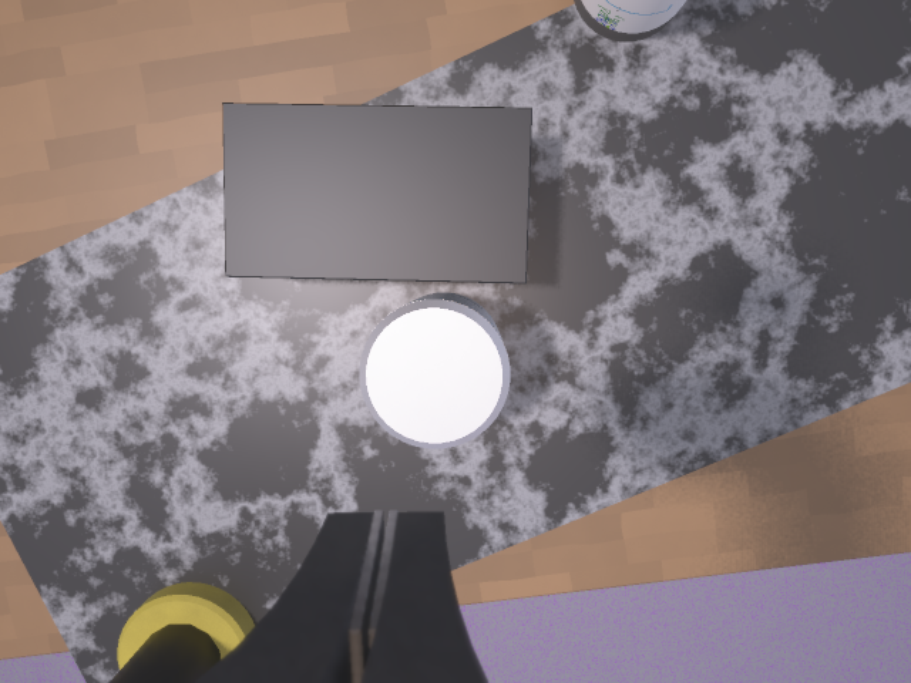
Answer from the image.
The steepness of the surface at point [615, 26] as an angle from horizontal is 90 deg.
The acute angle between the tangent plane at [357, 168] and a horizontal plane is 0 deg.
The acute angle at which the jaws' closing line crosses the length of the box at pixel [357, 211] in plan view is 2 deg.
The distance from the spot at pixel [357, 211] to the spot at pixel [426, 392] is 4.0 in.
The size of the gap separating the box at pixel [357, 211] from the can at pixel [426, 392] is 0.3 in.
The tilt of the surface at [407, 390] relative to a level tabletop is 0 deg.
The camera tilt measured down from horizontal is 84 deg.
